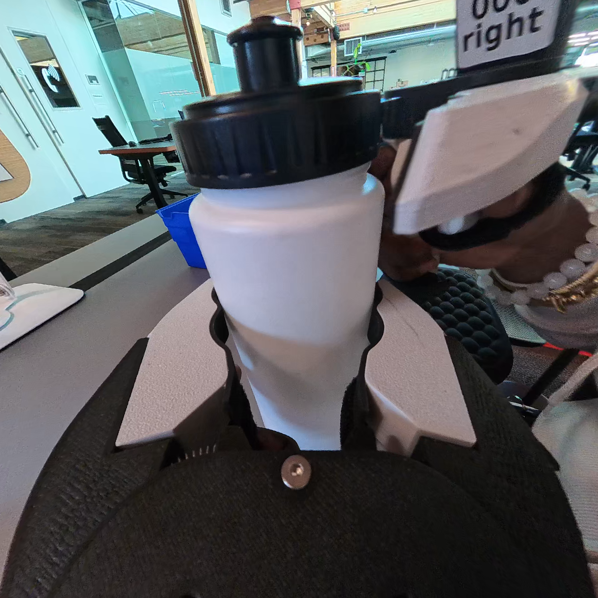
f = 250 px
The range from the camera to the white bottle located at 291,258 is 7.4 centimetres.
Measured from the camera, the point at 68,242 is 257.9 centimetres away.
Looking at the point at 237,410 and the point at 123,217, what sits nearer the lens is the point at 237,410.
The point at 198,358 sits 8.0 centimetres from the camera.
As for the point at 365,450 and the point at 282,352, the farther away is the point at 282,352.
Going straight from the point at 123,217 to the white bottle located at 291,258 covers 389.9 centimetres.
